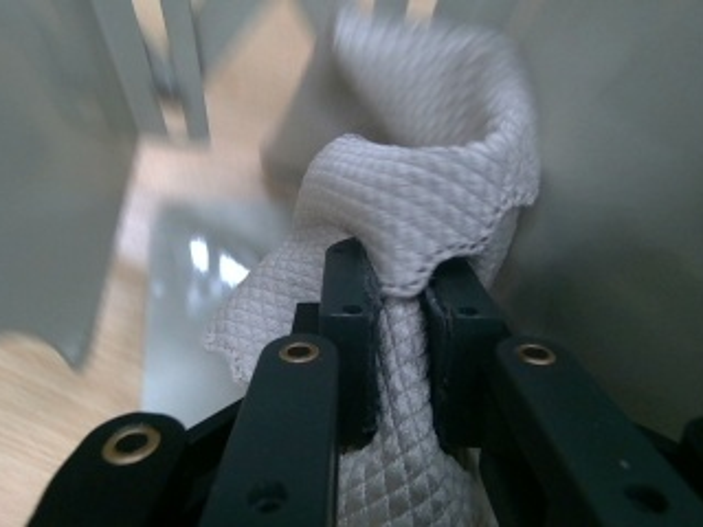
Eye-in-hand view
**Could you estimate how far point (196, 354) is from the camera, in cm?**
15.4 cm.

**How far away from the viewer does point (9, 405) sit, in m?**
0.139 m.

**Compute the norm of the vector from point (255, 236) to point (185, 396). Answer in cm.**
6.1 cm.

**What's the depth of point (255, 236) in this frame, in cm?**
17.6 cm.

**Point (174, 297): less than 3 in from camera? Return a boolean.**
False

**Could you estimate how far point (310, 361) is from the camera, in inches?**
2.7 in.

